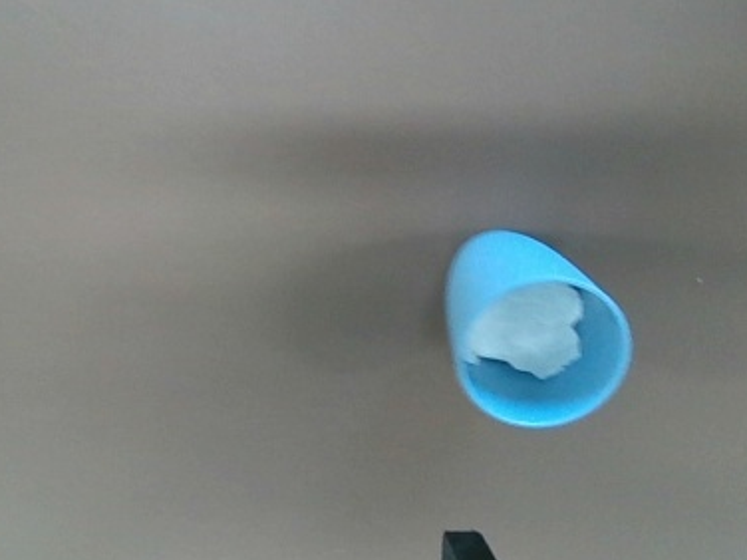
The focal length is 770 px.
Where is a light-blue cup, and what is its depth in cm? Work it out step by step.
Location: (501, 261)
Edge pixels: (471, 400), (579, 270)
Apparent span = sqrt((579 - 471)^2 + (400 - 270)^2) = 169 px
Actual span ≈ 8.0 cm
Distance = focal length * actual span / apparent span = 770 * 8.0 / 169 = 36.4 cm
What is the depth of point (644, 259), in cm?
44.1
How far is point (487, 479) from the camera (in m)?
0.501
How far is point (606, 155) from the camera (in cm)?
42.2
